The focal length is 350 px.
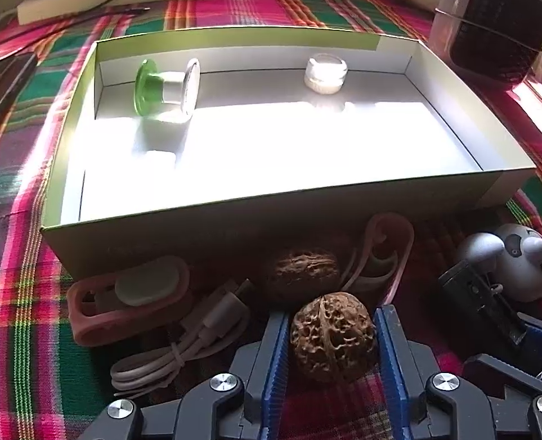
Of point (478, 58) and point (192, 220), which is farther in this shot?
point (478, 58)

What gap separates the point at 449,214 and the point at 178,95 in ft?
0.521

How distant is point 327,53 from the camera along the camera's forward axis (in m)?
0.229

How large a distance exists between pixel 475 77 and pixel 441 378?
31.0 cm

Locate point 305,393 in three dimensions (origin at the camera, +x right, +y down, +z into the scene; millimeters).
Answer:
(11, 62, 112)

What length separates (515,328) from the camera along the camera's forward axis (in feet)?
0.361

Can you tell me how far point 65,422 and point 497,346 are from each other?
0.544ft

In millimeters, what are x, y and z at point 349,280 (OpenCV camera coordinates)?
(28, 22, 122)

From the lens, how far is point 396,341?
9.0 cm

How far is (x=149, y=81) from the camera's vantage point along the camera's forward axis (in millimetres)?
170

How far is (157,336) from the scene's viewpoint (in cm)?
12.0

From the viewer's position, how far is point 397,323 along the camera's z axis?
99 millimetres

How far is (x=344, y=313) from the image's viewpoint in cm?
10.4

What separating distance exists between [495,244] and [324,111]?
13.0 cm

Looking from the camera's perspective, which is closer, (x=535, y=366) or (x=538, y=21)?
(x=535, y=366)

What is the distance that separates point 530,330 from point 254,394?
0.389ft

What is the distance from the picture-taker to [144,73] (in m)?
0.167

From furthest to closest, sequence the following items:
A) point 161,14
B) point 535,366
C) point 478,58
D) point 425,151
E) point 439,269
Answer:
point 161,14, point 478,58, point 425,151, point 439,269, point 535,366

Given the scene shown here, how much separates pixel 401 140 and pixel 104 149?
0.175 metres

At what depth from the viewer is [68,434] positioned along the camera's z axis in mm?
92

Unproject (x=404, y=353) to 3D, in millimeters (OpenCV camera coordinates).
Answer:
(35, 37, 85)

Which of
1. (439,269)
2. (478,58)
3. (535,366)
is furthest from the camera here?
(478,58)
